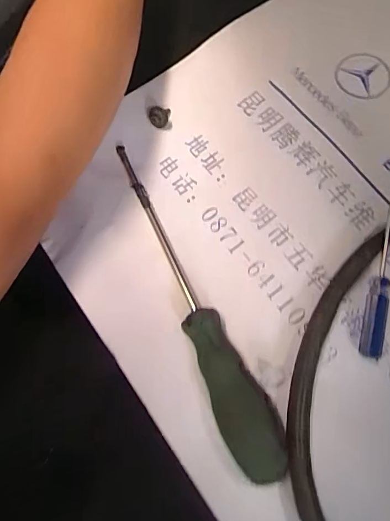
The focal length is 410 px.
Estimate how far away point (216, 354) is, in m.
0.259
